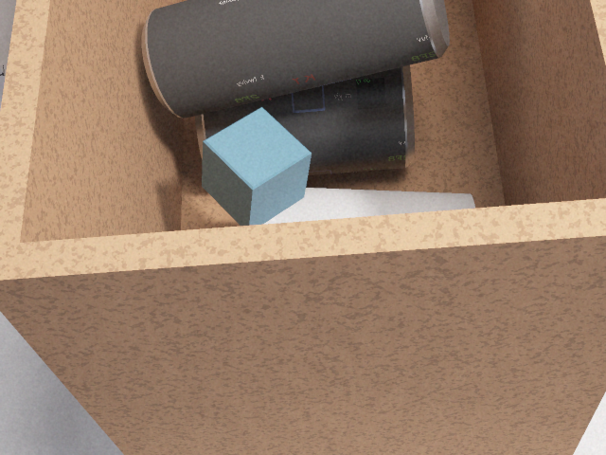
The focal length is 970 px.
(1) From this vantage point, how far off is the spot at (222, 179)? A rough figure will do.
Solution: 425 mm
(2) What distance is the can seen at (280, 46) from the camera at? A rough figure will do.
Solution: 424 mm
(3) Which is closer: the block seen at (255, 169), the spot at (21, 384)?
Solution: The block seen at (255, 169)
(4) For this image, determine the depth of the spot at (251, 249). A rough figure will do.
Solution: 274 mm
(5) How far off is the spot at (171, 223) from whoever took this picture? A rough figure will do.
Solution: 510 mm
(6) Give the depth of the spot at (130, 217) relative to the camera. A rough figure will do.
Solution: 419 mm
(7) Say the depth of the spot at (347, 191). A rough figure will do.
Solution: 457 mm
